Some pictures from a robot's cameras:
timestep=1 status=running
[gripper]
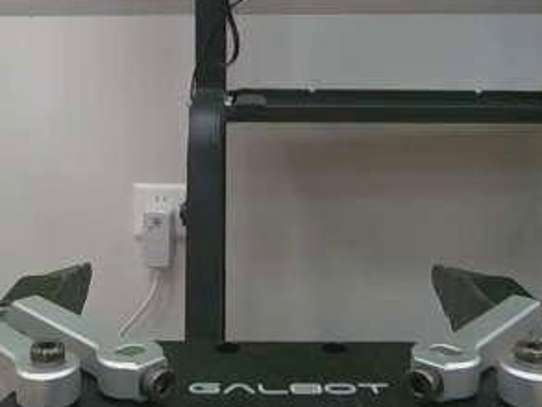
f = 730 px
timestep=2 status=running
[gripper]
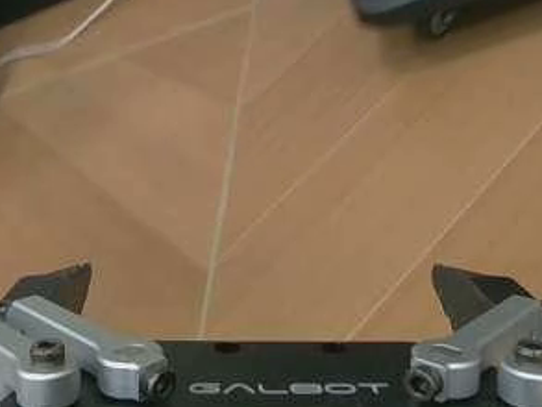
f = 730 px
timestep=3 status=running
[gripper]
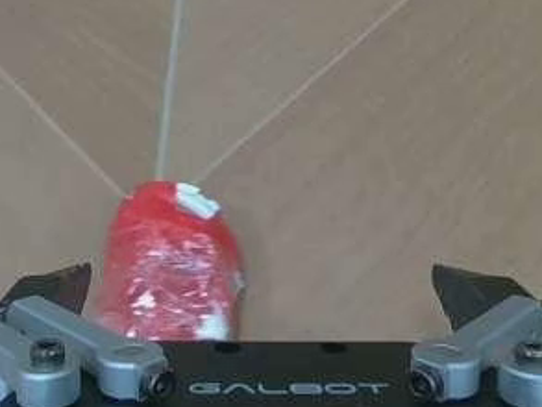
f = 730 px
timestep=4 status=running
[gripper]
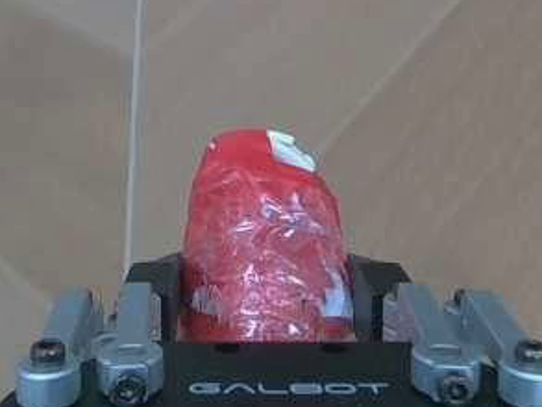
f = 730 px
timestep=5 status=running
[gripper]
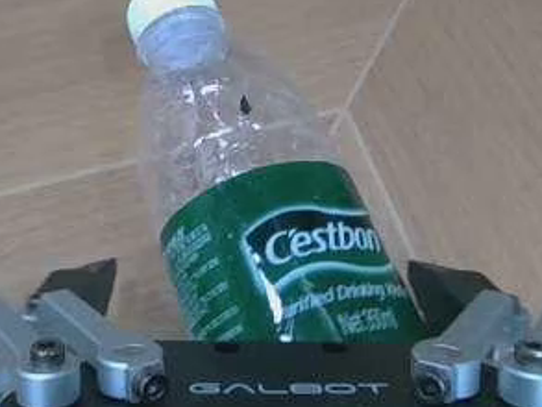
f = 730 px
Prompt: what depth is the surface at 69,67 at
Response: Maybe 0.304 meters.

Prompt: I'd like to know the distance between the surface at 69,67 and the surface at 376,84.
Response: approx 0.143 meters

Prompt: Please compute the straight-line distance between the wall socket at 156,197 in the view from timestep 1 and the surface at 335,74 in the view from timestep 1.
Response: approx 0.329 meters

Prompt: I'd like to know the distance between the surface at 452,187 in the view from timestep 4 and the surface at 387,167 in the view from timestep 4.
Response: roughly 0.032 meters

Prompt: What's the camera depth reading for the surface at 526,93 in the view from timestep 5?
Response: 0.307 meters, roughly.

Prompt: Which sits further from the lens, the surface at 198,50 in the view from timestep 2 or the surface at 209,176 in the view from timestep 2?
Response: I'd go with the surface at 198,50 in the view from timestep 2.

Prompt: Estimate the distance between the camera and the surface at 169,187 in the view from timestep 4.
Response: That's 0.369 meters.

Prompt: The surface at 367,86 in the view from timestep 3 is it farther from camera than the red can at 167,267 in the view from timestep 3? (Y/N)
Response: Y

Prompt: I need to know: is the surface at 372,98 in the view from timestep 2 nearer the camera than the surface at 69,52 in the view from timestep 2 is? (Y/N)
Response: Y

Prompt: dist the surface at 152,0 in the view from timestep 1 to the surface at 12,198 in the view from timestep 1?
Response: Approximately 0.381 meters.

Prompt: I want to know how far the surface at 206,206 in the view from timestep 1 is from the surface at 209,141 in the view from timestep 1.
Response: The distance is about 0.075 meters.

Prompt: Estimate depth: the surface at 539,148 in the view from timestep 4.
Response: Approximately 0.352 meters.

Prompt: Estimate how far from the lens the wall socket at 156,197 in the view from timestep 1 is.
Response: About 1.114 meters.

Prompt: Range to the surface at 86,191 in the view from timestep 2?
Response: Somewhere near 0.736 meters.

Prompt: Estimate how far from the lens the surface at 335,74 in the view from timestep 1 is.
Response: It's about 1.076 meters away.

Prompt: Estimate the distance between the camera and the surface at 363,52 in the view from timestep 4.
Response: It's 0.407 meters away.

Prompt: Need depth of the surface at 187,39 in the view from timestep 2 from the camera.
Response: Its depth is about 0.869 meters.

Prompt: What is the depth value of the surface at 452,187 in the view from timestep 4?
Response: Its depth is about 0.346 meters.

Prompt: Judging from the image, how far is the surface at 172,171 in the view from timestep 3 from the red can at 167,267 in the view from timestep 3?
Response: Just about 0.075 meters.

